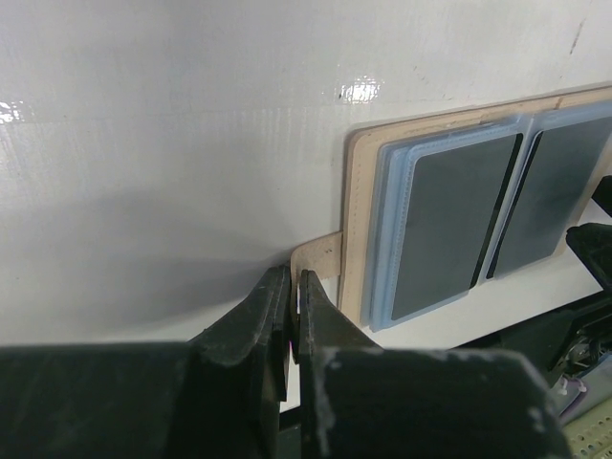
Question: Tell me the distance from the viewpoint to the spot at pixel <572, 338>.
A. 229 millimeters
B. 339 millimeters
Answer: B

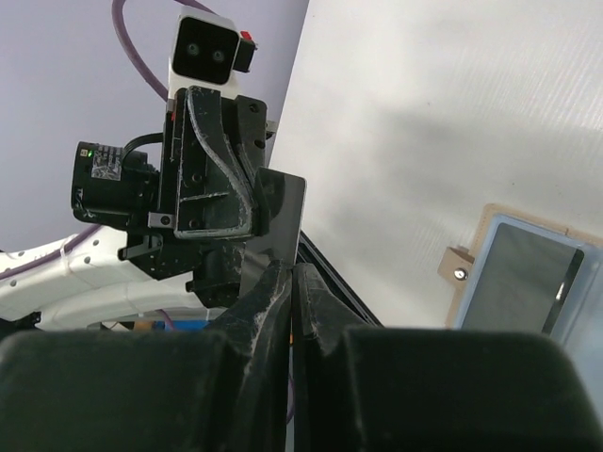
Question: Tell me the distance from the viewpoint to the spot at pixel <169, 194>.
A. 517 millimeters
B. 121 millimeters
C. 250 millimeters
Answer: C

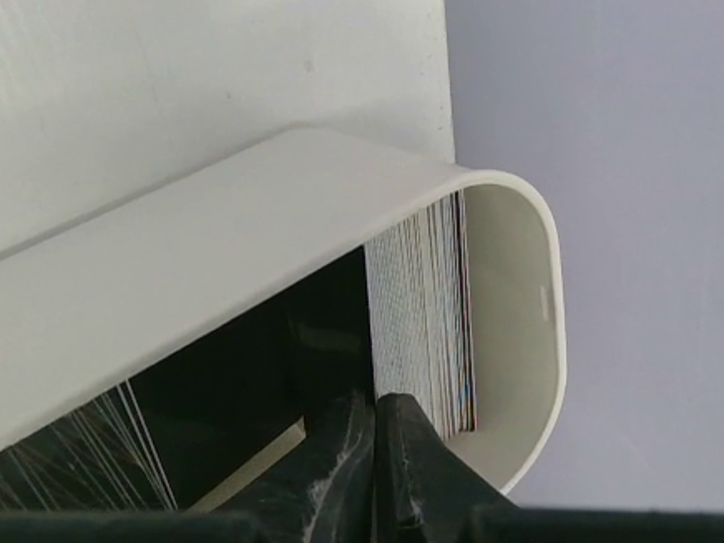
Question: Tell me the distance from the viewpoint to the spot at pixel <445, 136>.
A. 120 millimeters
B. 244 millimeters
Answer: B

